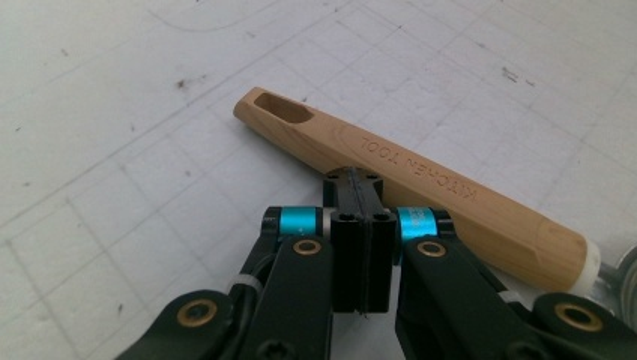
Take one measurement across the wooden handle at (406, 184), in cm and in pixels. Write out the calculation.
True span ≈ 12.9 cm
Opposite edges: (238, 101), (593, 278)
Apparent span = √((593 − 238)² + (278 − 101)²) = 397 px
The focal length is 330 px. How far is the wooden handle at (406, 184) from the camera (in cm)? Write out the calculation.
Depth = focal length × true span ÷ apparent span = 330 × 12.9 ÷ 397 = 10.7 cm
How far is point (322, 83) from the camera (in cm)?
14.2
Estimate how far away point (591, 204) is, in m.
0.121
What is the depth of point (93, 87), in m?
0.135
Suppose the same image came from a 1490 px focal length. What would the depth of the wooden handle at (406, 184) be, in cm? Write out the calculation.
Depth = focal length × true span ÷ apparent span = 1490 × 12.9 ÷ 397 = 48.4 cm
